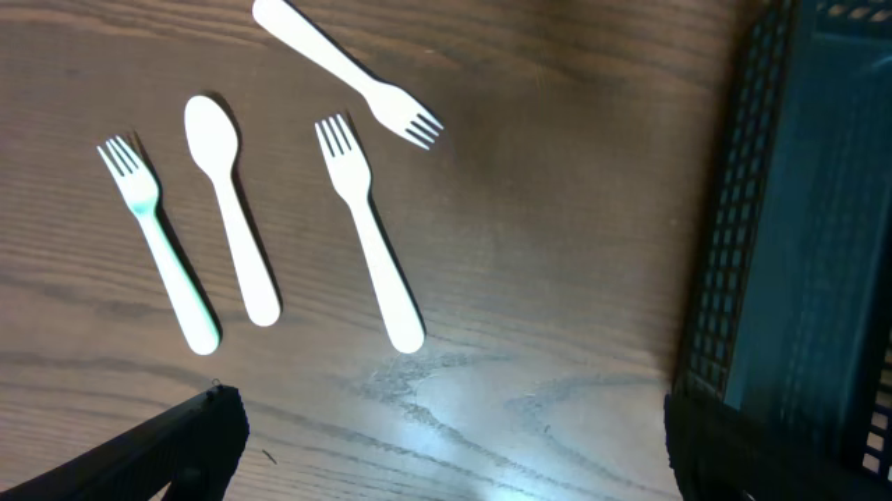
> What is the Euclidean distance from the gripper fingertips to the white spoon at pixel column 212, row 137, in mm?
292 mm.
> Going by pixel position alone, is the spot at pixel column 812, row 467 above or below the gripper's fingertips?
Below.
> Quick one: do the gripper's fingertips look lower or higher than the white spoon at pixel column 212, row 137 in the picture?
Lower.
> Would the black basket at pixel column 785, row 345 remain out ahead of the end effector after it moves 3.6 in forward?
Yes.
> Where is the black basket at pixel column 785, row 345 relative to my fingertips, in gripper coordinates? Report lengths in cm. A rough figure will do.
21 cm right; 10 cm down; 15 cm forward.
